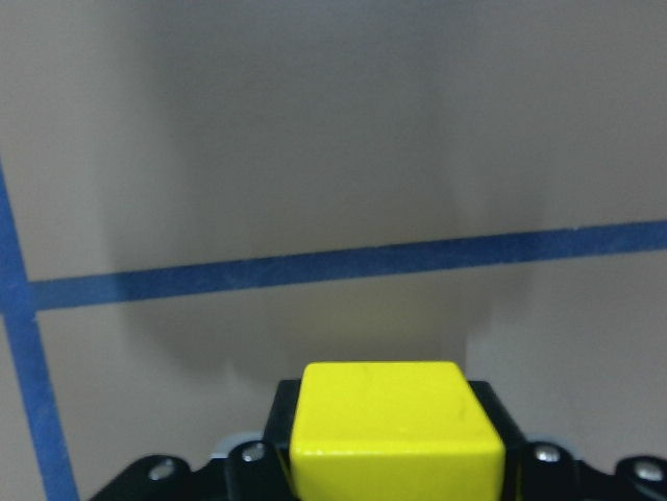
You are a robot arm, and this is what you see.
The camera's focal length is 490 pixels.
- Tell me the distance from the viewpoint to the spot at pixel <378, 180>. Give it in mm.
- about 158 mm
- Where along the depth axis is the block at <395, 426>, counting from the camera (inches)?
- about 4.6 in
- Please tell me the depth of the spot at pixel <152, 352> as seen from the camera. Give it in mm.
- about 167 mm
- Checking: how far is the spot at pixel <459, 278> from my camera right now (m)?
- about 0.167 m
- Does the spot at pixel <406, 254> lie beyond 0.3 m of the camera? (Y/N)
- N
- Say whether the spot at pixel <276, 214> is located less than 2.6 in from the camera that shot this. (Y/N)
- N
